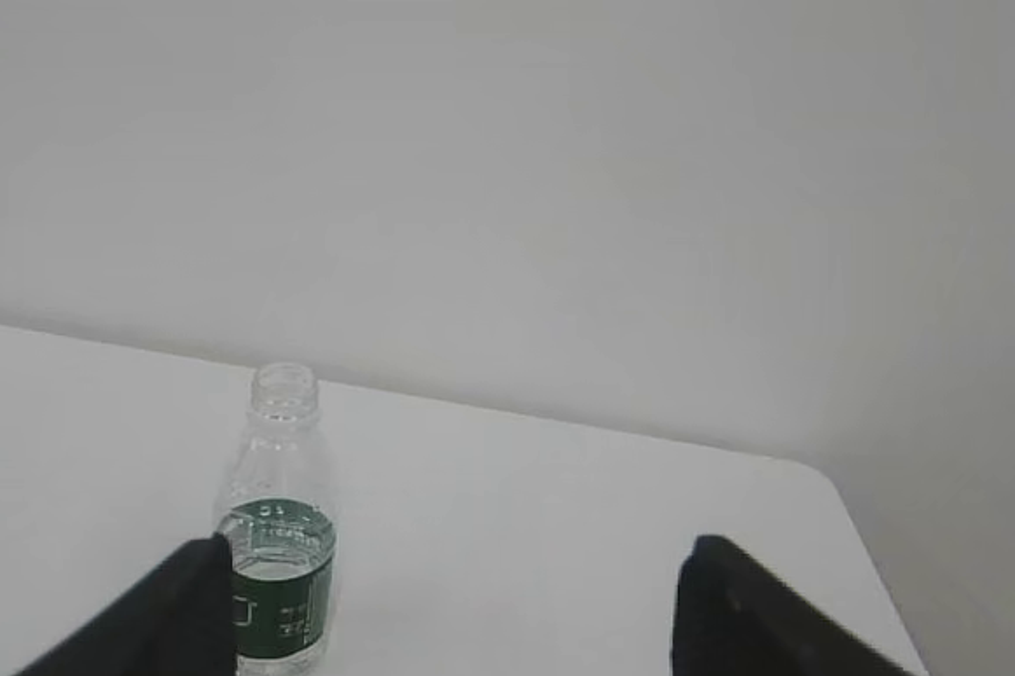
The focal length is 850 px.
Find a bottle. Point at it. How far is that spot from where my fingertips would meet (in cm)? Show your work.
Where the fingertips would meet: at (451, 567), depth ≈ 12.1 cm
Bottle: at (275, 516), depth ≈ 39.4 cm
Ahead = object depth − fingertip depth = 39.4 − 12.1 = 27.3 cm
Right of the fingertips ≈ -8.4 cm
Down from the fingertips ≈ 3.3 cm
Straight-line distance = √(ahead² + right² + down²) = √(27.3² + (-8.4)² + 3.3²) = 28.8 cm
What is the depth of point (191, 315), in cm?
70.3
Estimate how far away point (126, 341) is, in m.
0.721
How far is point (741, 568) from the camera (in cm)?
10.6
